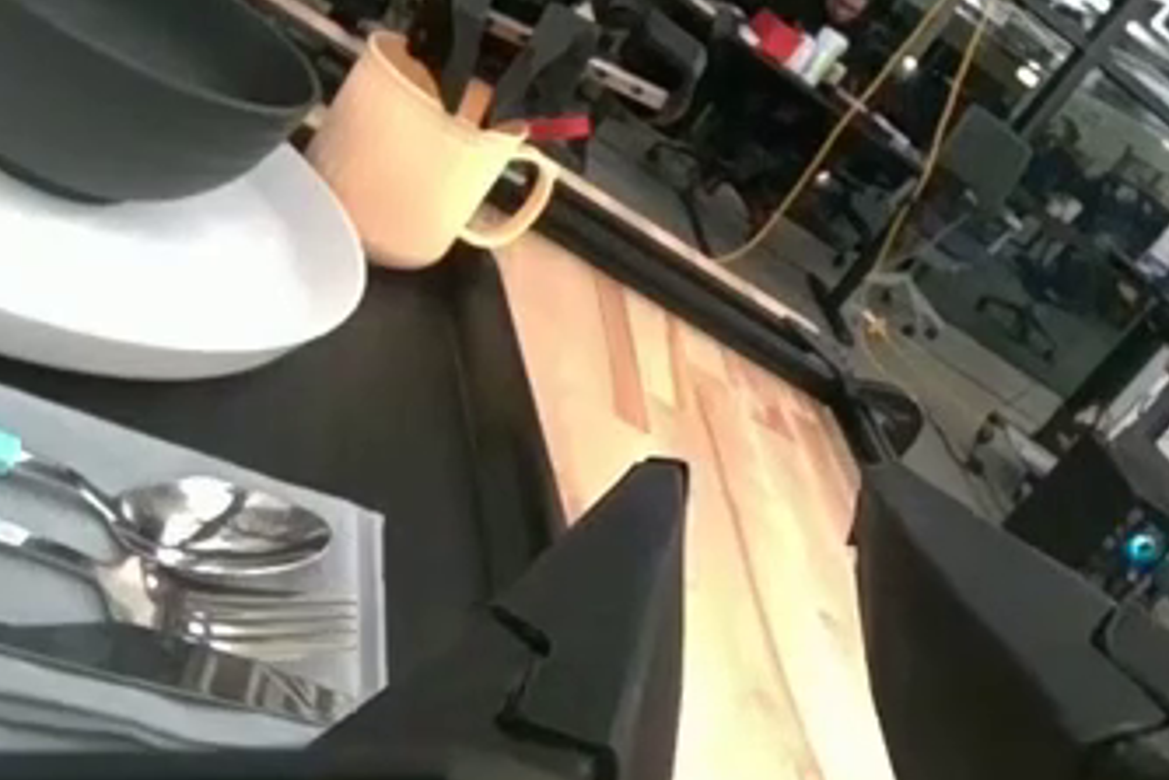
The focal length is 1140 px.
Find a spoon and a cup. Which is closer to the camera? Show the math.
Spoon: pixel (208, 526), depth ~ 31.2 cm
Cup: pixel (407, 162), depth ~ 51.2 cm
Depths: 31.2 < 51.2
Closer: spoon
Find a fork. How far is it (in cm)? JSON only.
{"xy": [260, 620], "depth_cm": 29.9}
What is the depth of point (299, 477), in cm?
38.4
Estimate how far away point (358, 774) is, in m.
0.04
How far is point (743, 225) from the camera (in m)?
4.80
